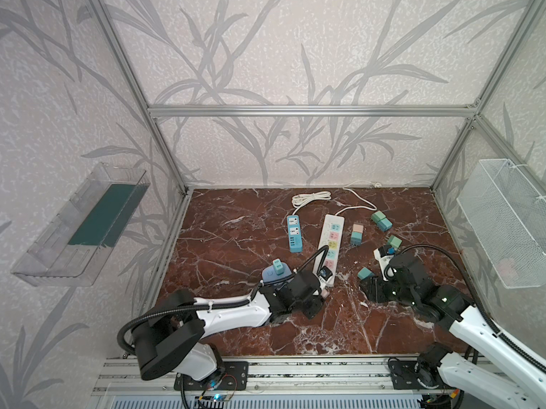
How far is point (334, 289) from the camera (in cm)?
93.1
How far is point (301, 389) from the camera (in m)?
0.741
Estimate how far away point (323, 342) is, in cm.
82.0
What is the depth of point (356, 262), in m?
1.002
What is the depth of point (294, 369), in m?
0.781
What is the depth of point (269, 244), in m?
1.050
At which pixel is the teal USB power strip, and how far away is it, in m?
(293, 222), 1.089 m
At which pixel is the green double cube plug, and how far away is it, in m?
(384, 224), 1.082 m
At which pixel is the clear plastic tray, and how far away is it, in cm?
(107, 203), 74.8 cm
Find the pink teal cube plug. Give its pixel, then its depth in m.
(356, 238), 1.046 m
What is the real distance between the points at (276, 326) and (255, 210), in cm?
50.6
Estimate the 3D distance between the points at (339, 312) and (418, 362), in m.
0.261
